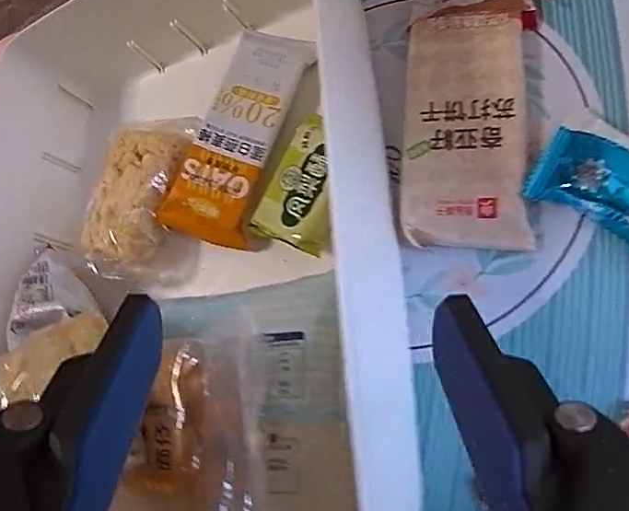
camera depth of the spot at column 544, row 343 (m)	0.233
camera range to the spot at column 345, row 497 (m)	0.232
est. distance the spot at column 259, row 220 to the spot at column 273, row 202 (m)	0.012
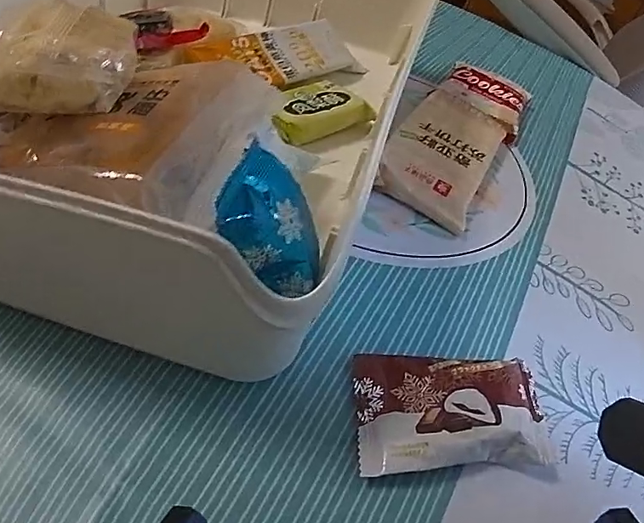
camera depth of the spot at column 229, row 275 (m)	0.140
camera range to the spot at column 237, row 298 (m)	0.146
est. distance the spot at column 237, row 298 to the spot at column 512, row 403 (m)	0.124
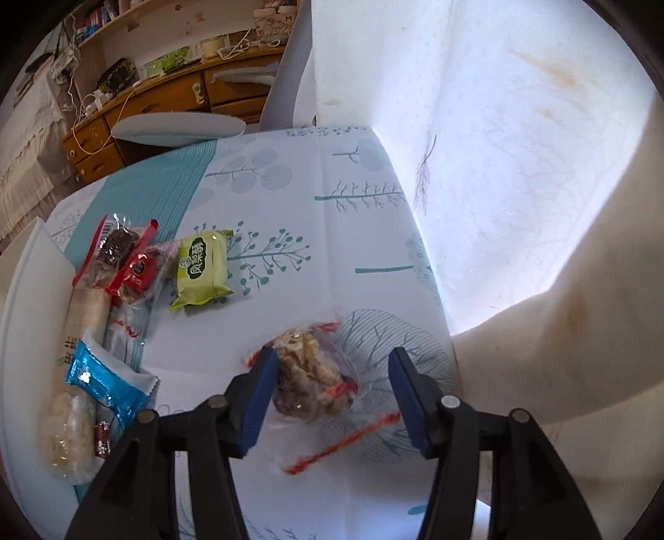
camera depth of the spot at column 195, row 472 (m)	0.044
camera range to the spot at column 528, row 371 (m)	0.075
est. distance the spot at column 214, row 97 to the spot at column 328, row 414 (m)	1.014
